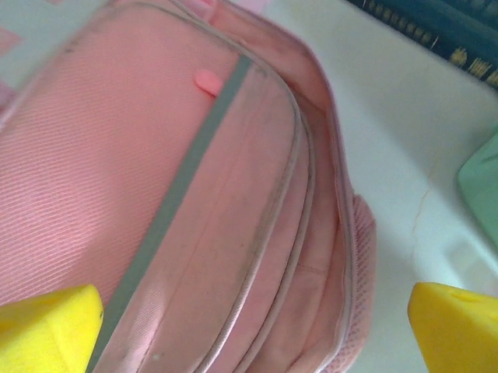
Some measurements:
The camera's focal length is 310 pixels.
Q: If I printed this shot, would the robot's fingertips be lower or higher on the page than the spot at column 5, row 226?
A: lower
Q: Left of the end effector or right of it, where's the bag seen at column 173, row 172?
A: left
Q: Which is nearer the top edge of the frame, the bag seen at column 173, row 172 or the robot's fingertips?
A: the bag seen at column 173, row 172
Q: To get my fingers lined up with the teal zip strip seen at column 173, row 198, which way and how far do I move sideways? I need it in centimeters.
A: 4.3 cm to the left
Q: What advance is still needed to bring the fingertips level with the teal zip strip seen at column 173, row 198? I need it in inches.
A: 3.0 in
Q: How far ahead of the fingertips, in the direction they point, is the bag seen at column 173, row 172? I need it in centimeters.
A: 8.9 cm
